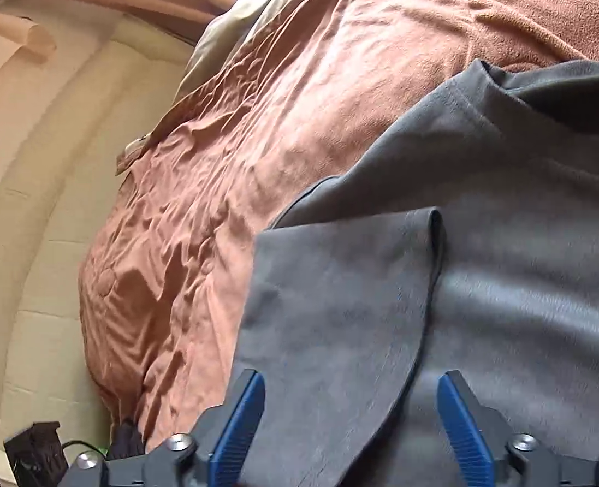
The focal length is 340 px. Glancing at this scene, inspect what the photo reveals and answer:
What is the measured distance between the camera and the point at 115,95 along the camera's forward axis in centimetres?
99.3

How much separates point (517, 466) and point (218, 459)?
0.070 m

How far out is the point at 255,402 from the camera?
10.3cm

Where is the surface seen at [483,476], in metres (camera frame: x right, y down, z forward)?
(0.040, 0.052, 0.056)

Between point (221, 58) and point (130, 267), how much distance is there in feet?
1.657

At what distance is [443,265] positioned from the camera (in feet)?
0.464

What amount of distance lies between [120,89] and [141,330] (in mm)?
968

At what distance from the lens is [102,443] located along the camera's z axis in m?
0.589

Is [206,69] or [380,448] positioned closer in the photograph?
[380,448]

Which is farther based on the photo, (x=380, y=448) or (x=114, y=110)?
(x=114, y=110)

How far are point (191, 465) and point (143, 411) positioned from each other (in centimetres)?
44.6

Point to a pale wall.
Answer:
(27, 194)

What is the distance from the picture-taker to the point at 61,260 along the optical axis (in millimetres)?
716

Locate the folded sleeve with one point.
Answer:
(344, 336)

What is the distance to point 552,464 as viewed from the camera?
4.9 centimetres

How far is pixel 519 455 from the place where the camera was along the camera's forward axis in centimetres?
5.5

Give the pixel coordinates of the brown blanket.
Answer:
(299,84)

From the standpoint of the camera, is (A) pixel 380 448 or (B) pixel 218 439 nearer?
(B) pixel 218 439

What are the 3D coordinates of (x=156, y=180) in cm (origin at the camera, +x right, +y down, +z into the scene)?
(-25.5, -11.7, 57.2)

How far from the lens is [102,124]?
3.044ft
